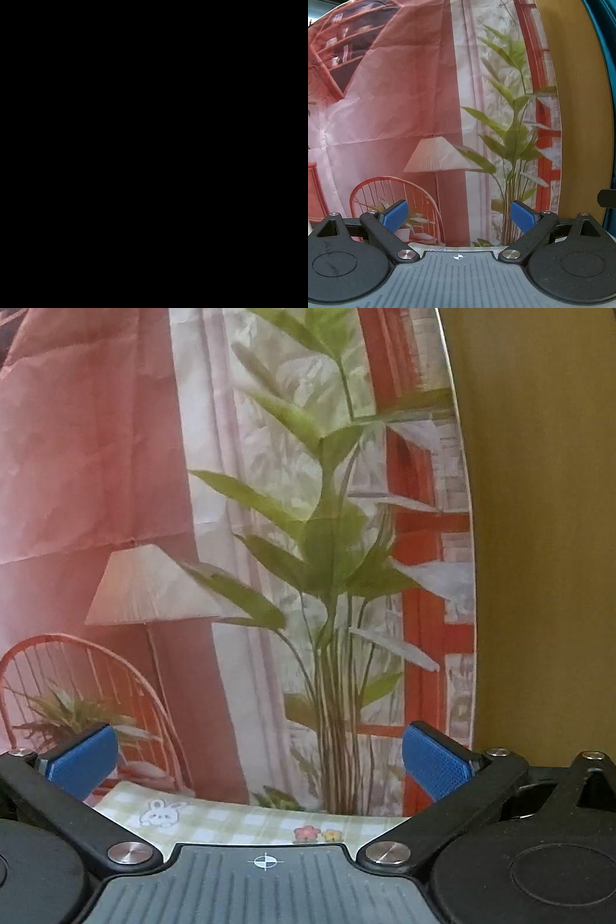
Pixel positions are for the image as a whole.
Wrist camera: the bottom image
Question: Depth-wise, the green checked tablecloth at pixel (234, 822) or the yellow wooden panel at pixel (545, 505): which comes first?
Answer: yellow wooden panel

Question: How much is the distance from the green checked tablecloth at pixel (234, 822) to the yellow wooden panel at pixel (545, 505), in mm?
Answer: 700

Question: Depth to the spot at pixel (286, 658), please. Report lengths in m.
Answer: 0.656

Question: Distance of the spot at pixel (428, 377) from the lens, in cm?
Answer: 52.6

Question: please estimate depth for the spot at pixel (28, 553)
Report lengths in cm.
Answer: 64.3

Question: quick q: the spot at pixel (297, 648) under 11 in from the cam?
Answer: No.

